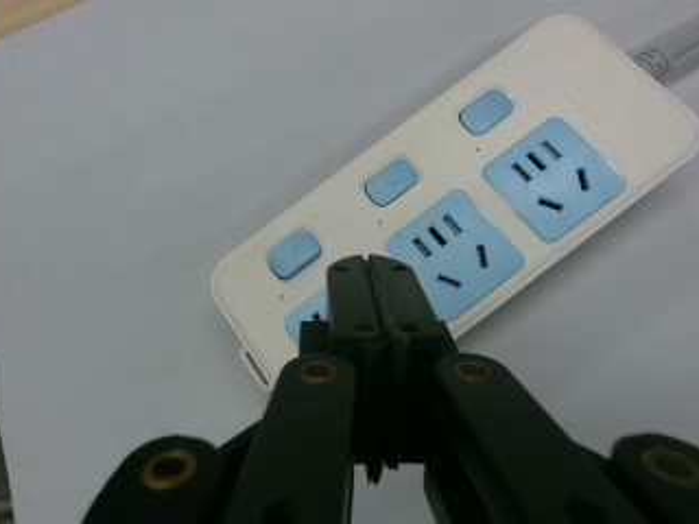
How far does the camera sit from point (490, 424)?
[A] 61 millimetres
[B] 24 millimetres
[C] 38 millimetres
A
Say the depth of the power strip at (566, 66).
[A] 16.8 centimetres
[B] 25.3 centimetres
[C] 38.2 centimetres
A
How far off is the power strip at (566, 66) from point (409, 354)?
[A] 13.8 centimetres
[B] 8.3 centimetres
A
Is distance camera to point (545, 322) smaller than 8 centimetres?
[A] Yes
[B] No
B
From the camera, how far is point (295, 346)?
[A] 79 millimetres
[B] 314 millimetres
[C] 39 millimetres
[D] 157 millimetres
D
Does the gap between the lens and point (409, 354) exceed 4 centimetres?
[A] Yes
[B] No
A
